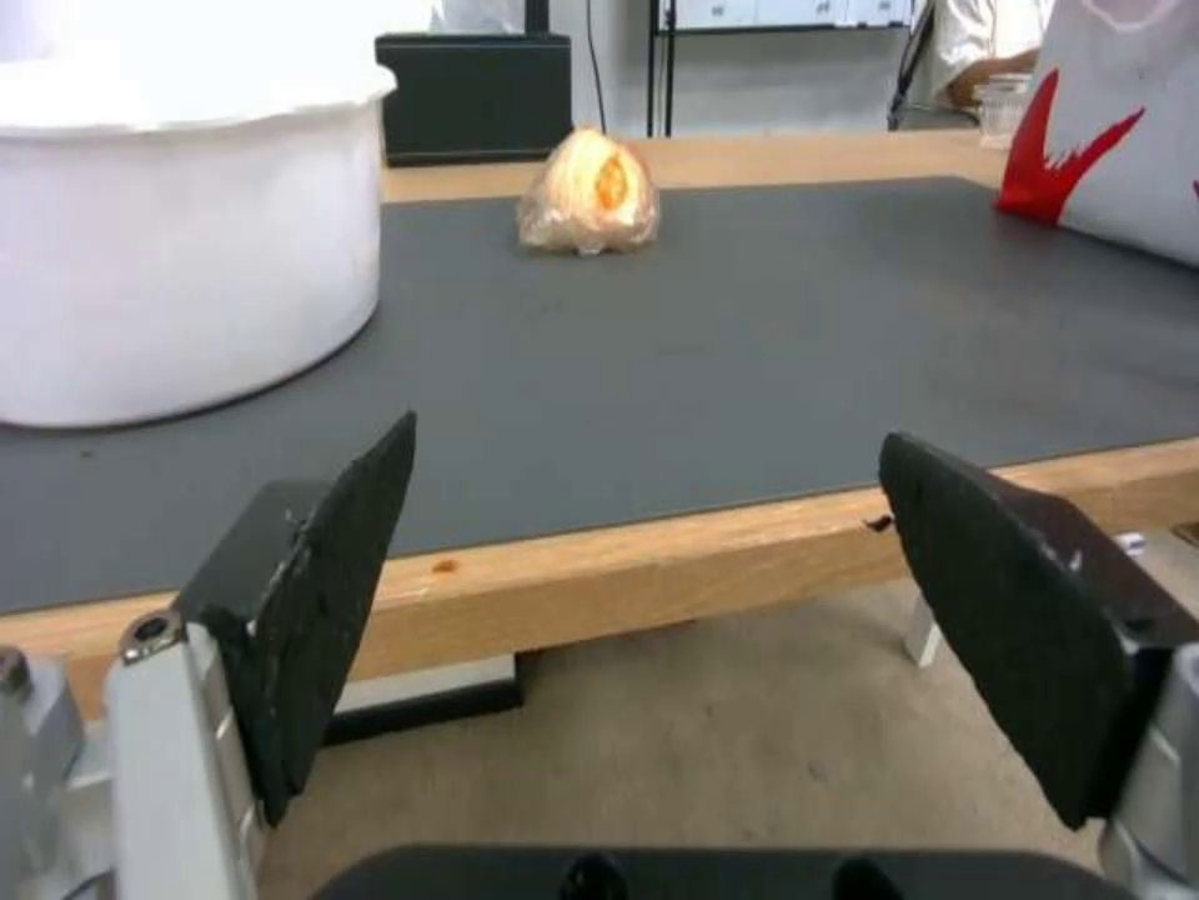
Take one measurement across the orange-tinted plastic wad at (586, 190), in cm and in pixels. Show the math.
True size ≈ 9.2 cm
Opposite edges: (532, 185), (658, 198)
Size in the image = √((658 − 532)² + (198 − 185)²) = 127 px
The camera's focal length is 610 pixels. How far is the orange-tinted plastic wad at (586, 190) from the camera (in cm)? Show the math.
Depth = focal length × true size / size in the image = 610 × 9.2 / 127 = 44.2 cm
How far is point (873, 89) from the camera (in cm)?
314.7
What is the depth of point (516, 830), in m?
0.994
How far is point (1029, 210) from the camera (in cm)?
51.1
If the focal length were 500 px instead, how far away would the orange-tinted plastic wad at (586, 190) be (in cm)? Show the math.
Depth = focal length × true size / size in the image = 500 × 9.2 / 127 = 36.2 cm
